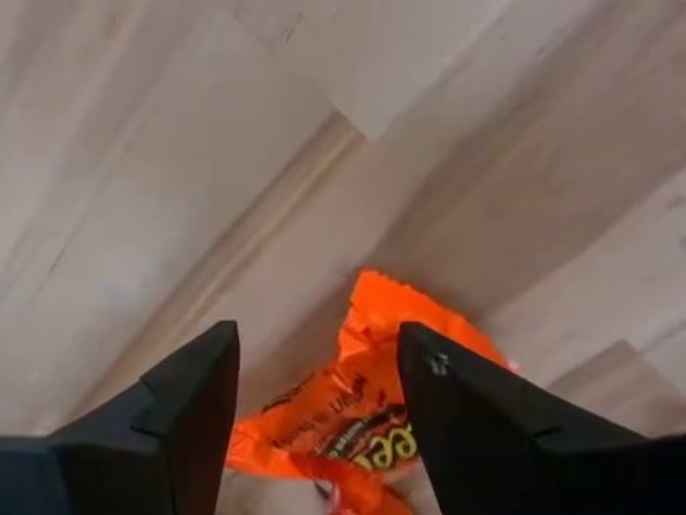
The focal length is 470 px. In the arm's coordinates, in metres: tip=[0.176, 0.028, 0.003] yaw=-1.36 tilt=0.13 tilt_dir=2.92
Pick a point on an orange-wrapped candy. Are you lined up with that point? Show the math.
Orange-wrapped candy: at (330, 433)
Spot straight below the gripper: (322, 306)
Error right in the picture ≈ 0.002 m
Error up in the picture ≈ -0.028 m
Picture right, in the arm's axes = (cos(yaw), sin(yaw)) = (cos(-1.36), sin(-1.36)) = (0.209, -0.978)
Picture up, in the arm's axes = (-sin(yaw), cos(yaw)) = (0.978, 0.209)
Move = error right × picture right + error up × picture up = 0.002 × (0.209, -0.978) + (-0.028) × (0.978, 0.209) = (-0.027, -0.008) m
Goal = tip + move = (0.176, 0.028) + (-0.027, -0.008) = (0.149, 0.020) m
Length of the move = √((-0.027)² + (-0.008)²) = 0.028 m
Lined up (within 0.02 m)? 0.028 ≥ 0.02, so no
